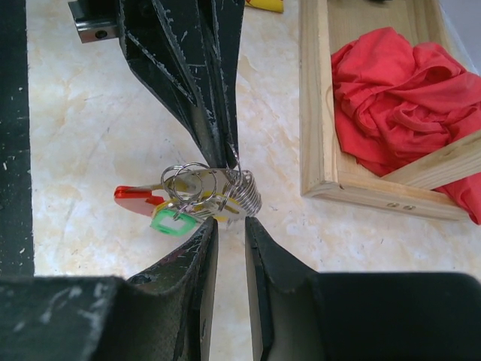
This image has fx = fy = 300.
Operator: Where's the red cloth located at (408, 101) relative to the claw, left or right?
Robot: right
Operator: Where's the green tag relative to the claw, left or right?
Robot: left
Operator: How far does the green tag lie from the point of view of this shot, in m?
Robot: 0.176
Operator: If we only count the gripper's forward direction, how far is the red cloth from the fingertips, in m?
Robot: 0.214
